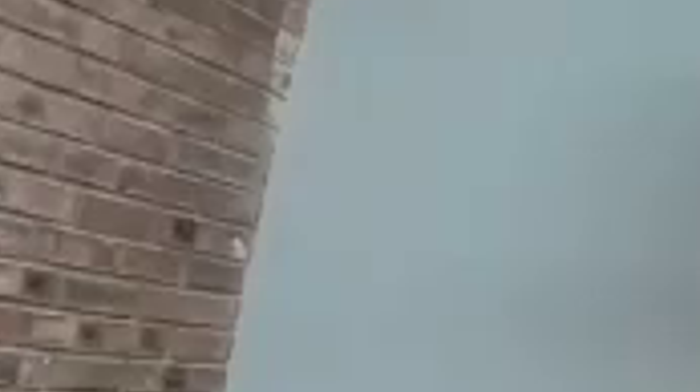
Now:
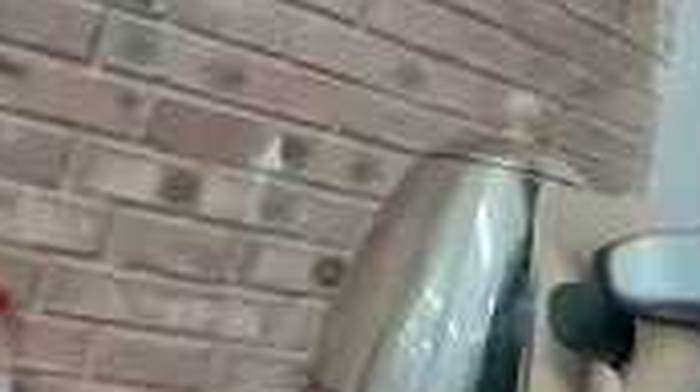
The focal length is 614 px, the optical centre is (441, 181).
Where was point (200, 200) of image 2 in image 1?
out of view
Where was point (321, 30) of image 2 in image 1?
out of view
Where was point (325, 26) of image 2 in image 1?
out of view
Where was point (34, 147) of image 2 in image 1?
out of view
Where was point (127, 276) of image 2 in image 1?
out of view
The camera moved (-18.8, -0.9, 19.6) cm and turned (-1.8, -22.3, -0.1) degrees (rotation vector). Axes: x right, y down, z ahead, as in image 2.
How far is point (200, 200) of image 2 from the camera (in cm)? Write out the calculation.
In image 1: out of view, so can't triangulate
Depth by eye ≈ 55.2 cm
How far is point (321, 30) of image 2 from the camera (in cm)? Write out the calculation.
In image 1: out of view, so can't triangulate
Depth by eye ≈ 59.8 cm
